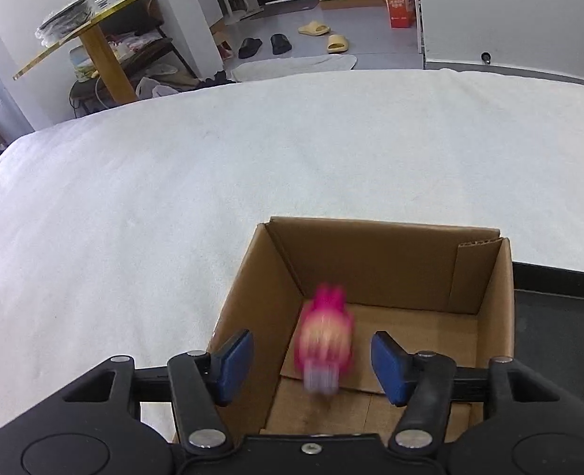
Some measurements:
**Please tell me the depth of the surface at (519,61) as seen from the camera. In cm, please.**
About 111.1 cm

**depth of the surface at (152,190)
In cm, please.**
About 47.7 cm

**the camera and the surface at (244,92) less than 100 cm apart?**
Yep

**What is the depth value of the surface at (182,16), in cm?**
About 142.1 cm

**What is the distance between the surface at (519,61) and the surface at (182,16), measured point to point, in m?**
About 1.555 m

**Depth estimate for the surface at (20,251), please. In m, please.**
About 0.509 m

